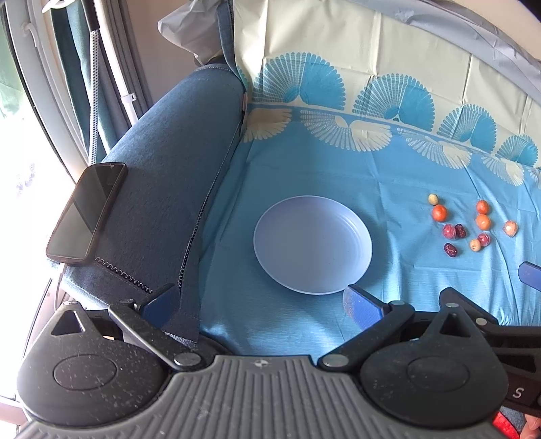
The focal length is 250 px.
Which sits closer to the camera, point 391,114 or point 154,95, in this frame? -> point 391,114
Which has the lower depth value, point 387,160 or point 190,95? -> point 190,95
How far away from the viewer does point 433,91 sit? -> 53.4 centimeters
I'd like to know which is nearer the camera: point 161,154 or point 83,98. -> point 161,154
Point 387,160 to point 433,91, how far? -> 30.1 centimeters
